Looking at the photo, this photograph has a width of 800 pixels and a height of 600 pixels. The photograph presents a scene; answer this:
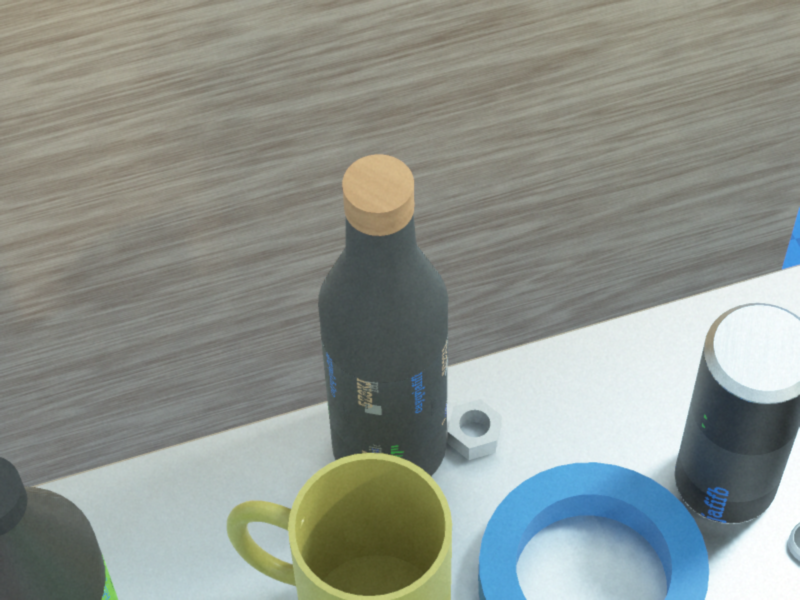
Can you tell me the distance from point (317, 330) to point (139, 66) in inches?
13.72

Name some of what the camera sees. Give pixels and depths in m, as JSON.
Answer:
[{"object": "can", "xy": [741, 414], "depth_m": 0.864}, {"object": "mug", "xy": [357, 533], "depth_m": 0.928}]

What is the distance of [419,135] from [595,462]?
13.38 inches

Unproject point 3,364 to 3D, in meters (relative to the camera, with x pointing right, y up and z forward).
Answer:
(-0.270, -0.044, 1.291)

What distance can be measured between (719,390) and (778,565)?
0.135 m

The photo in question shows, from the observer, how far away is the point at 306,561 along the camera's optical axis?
901mm

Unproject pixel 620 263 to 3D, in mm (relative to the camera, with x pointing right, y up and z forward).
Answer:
(167, 28, 1443)

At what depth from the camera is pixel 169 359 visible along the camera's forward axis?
4.439 feet

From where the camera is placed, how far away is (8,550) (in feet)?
2.456

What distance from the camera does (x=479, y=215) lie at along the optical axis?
4.349 feet

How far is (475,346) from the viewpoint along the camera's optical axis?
1.478 meters

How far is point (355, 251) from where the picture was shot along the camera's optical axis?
819 millimetres

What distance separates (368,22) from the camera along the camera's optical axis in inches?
43.96

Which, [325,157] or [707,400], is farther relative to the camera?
[325,157]

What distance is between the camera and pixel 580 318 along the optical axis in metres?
1.494

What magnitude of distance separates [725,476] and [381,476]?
170mm

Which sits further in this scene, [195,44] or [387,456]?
[195,44]

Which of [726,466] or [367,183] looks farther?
[726,466]
